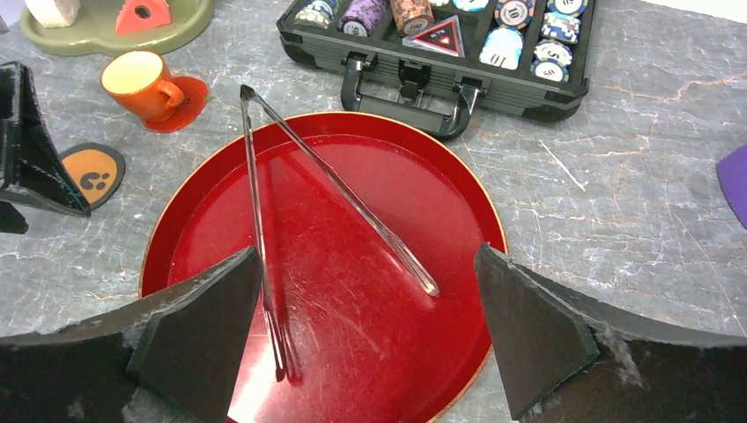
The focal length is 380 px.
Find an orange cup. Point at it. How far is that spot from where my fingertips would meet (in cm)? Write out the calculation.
Where the fingertips would meet: pixel (367, 255), depth ≈ 15.0 cm
Orange cup: pixel (136, 75), depth ≈ 37.8 cm
Forward = object depth − fingertip depth = 37.8 − 15.0 = 22.8 cm
Right of the fingertips ≈ -23.5 cm
Down from the fingertips ≈ -15.5 cm
Total distance = √(forward² + right² + down²) = √(22.8² + (-23.5)² + (-15.5)²) = 36.2 cm
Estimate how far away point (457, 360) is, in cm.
29.2
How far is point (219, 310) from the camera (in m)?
0.108
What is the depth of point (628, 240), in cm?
33.9
